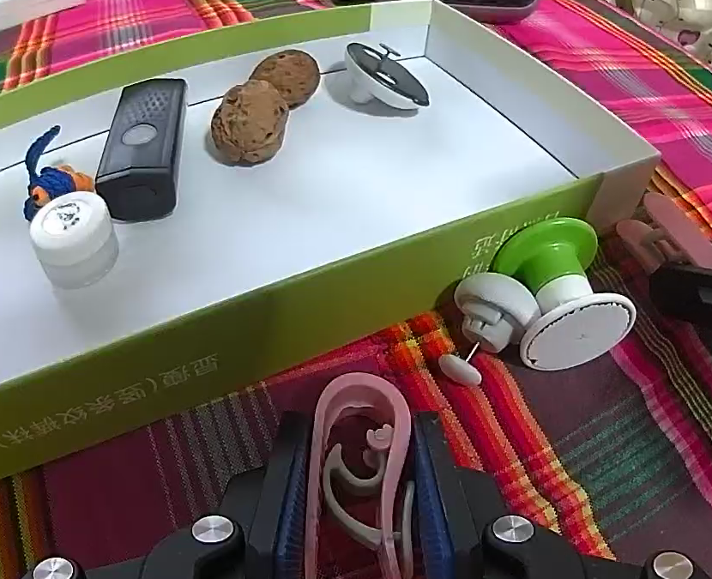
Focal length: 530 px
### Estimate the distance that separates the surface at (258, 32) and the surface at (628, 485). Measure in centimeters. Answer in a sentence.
The vector from the surface at (258, 32) to the surface at (628, 485) has a length of 22.0 centimeters.

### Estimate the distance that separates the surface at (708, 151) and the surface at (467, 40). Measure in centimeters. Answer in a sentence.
The vector from the surface at (708, 151) to the surface at (467, 40) has a length of 14.6 centimeters.

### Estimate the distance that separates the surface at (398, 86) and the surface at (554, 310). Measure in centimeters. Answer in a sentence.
The vector from the surface at (398, 86) to the surface at (554, 310) has a length of 12.6 centimeters.

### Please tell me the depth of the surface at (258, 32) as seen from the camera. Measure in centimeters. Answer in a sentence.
The distance from the camera to the surface at (258, 32) is 21.0 centimeters.

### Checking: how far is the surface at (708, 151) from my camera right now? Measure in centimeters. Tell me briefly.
The depth of the surface at (708, 151) is 23.5 centimeters.

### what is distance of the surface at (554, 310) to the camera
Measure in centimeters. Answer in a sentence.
The range from the camera to the surface at (554, 310) is 12.6 centimeters.

